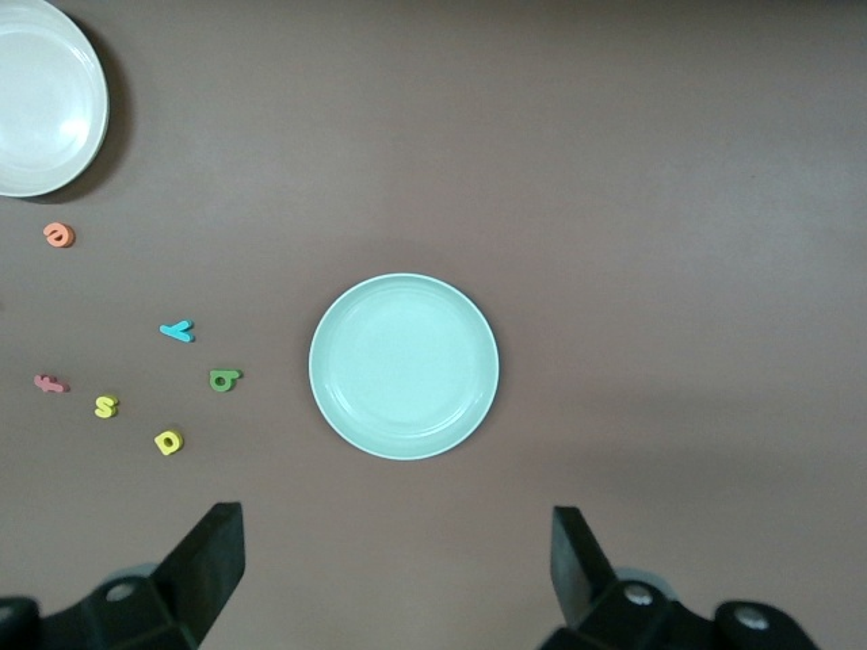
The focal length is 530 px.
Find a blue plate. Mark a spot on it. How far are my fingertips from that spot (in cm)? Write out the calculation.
Where the fingertips would meet: at (402, 517), depth: about 16.4 cm
Blue plate: at (404, 364), depth: about 56.5 cm
Ahead = object depth - fingertip depth = 56.5 - 16.4 = 40.1 cm
Right of the fingertips: about -2.4 cm
Down from the fingertips: about -1.9 cm
Straight-line distance = sqrt(ahead^2 + right^2 + down^2) = sqrt(40.1^2 + (-2.4)^2 + (-1.9)^2) = 40.2 cm
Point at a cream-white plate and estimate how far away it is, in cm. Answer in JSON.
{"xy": [52, 80], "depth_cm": 54.1}
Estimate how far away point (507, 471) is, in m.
0.581
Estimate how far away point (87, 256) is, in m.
0.571
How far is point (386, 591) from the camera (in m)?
0.606
